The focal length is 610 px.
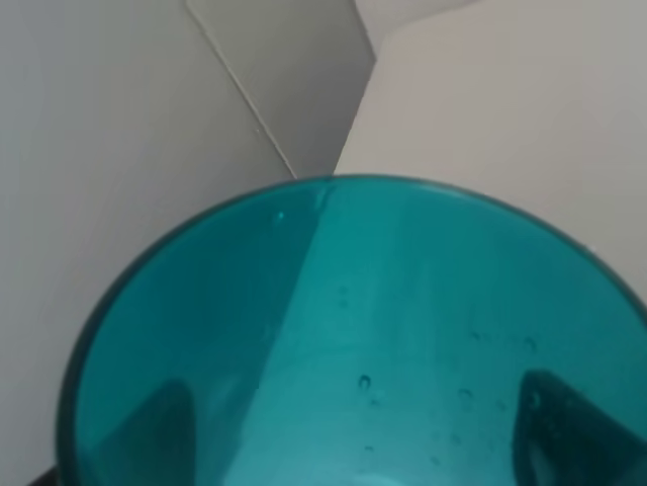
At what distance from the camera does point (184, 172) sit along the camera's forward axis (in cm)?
53.2

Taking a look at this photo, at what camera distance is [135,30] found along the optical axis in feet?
1.513

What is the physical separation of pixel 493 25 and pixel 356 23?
7.49 inches

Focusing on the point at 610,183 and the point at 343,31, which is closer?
the point at 610,183

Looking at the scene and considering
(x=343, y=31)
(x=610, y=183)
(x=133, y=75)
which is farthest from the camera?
(x=343, y=31)

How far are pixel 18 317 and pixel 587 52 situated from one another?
427mm

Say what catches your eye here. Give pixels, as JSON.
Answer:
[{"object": "cup", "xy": [354, 345]}]

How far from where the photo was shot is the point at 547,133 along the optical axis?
1.319 feet

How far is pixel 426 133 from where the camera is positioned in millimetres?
465

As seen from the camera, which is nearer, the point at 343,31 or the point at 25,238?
the point at 25,238

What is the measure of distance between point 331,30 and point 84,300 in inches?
14.12

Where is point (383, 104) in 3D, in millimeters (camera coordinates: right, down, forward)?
(51, -112, 512)

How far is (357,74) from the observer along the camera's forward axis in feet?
2.225

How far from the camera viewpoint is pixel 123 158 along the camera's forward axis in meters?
0.482

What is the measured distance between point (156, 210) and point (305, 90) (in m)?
0.207

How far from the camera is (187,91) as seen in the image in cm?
51.4

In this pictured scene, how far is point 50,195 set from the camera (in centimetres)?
43.5

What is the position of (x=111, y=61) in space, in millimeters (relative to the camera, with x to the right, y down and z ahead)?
(-153, -130, 452)
